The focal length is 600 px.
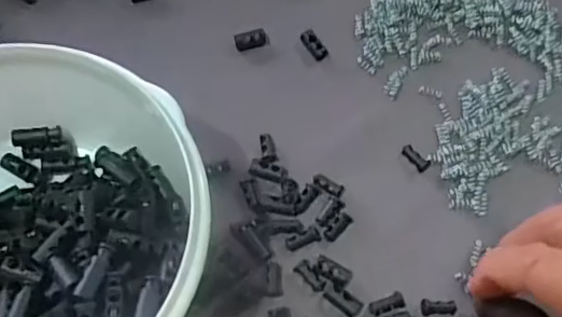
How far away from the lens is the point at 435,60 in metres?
0.36

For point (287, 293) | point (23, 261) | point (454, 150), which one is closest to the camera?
point (23, 261)

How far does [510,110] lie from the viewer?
0.35 meters

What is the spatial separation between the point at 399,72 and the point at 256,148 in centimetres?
9.9

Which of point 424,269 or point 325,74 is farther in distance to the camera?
point 325,74

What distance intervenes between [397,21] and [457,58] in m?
0.04

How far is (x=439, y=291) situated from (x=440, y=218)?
0.131 feet

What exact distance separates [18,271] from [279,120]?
0.16 meters

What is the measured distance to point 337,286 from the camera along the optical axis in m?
0.30

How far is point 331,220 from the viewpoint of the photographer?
0.32m

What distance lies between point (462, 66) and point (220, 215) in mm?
172

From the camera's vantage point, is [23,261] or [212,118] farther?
[212,118]

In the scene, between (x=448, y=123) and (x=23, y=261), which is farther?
(x=448, y=123)

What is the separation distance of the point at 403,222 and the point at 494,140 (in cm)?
7.3

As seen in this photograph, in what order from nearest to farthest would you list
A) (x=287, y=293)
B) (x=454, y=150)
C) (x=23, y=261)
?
(x=23, y=261)
(x=287, y=293)
(x=454, y=150)

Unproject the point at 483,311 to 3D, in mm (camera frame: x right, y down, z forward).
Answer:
(88, 66, 259)

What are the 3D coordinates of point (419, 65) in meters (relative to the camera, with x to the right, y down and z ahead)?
(0.083, -0.056, 0.361)

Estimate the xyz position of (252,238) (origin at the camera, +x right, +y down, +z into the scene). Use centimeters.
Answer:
(-1.5, 4.1, 30.8)

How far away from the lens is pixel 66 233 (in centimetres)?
26.4

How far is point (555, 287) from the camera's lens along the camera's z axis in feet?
0.74

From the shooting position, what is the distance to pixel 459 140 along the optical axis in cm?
33.9

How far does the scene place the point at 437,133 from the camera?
1.122 feet

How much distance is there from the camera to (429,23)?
1.222 feet
